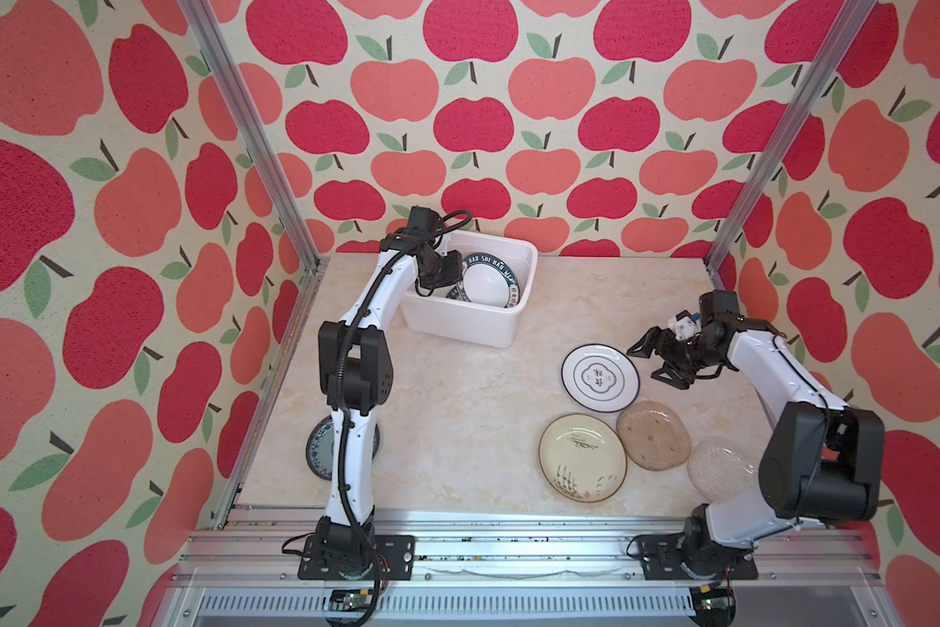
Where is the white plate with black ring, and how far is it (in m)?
(601, 378), 0.985 m
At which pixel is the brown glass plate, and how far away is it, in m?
(651, 434), 0.908 m
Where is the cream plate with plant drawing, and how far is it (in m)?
(581, 457), 0.859 m
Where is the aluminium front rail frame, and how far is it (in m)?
(474, 566), 0.749 m
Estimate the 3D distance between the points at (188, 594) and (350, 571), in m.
0.297
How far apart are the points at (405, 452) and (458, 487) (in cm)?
13.6
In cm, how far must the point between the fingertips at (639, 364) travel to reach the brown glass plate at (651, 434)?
15.8
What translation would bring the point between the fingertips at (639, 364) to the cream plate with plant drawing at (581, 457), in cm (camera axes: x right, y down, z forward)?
-12.9, 18.5, -3.1
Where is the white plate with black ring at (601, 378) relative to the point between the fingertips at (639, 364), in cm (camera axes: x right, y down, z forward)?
-5.5, 4.7, 9.5
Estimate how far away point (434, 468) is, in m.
0.854
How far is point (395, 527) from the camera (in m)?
0.936
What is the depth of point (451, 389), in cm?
97.8
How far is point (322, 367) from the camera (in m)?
0.604
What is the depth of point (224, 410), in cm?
86.4
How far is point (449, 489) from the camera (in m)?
0.834
